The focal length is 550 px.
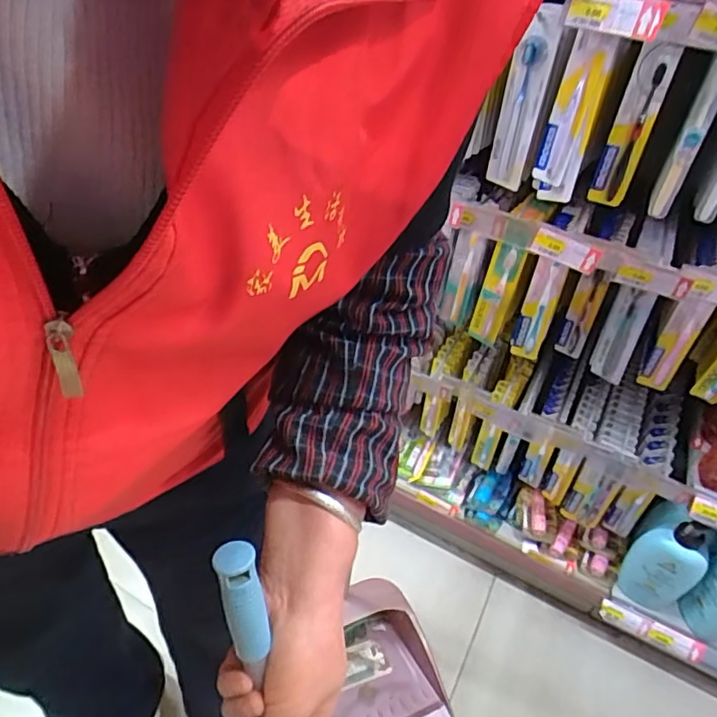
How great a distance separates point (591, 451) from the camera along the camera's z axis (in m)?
1.012

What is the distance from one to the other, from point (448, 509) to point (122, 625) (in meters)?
0.665

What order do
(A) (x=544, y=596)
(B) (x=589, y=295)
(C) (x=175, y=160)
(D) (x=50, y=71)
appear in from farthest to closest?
(A) (x=544, y=596) → (B) (x=589, y=295) → (D) (x=50, y=71) → (C) (x=175, y=160)

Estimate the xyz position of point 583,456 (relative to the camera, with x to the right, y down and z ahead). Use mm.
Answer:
(422, 185, 1036)

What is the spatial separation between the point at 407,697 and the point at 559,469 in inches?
20.56

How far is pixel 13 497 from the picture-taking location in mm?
232

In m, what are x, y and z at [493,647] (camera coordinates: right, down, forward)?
(0.269, 0.573, 1.095)

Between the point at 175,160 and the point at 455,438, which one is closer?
the point at 175,160

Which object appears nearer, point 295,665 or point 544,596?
point 295,665

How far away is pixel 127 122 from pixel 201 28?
60mm

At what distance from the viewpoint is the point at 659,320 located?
2.991 feet

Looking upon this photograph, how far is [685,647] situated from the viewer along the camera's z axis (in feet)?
3.315

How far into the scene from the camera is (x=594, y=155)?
2.662 ft

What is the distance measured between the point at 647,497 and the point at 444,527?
0.416 metres

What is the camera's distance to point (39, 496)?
9.34 inches

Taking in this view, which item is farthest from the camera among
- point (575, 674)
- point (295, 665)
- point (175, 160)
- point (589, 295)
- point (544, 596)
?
point (544, 596)

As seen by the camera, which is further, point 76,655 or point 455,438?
point 455,438

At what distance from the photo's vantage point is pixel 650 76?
2.339 ft

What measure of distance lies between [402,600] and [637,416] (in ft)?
1.872

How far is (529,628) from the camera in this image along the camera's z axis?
114.6 centimetres

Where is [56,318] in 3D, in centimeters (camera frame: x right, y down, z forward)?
(-9.4, -1.2, 17.2)

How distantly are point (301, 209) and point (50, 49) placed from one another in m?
0.092

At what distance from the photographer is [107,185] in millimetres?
182
